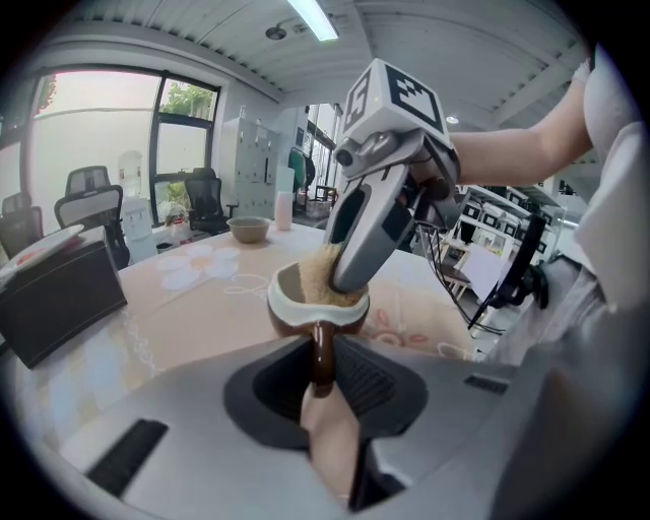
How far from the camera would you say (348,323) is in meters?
0.114

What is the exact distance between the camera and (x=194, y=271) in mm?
223

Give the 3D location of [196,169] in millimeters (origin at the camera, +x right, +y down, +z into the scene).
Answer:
(-1644, -1190, 1498)

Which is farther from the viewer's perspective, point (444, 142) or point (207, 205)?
point (207, 205)

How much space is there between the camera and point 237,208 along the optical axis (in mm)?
1984

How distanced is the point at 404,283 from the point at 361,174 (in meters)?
0.243

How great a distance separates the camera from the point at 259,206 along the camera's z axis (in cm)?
236.2

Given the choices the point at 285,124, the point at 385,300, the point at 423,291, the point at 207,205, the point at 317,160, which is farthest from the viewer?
the point at 317,160

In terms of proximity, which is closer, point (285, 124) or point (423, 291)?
point (423, 291)

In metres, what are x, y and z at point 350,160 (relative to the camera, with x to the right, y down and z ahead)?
(0.027, -0.093, 0.129)

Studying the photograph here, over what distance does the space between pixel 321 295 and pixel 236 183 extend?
2.348 meters

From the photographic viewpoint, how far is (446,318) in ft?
0.661

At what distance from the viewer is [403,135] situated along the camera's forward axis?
0.087 m

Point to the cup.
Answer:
(296, 297)

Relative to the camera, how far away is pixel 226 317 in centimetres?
15.9

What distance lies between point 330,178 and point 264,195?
3001 mm

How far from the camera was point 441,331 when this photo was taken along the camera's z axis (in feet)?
0.578

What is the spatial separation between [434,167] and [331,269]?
0.379ft
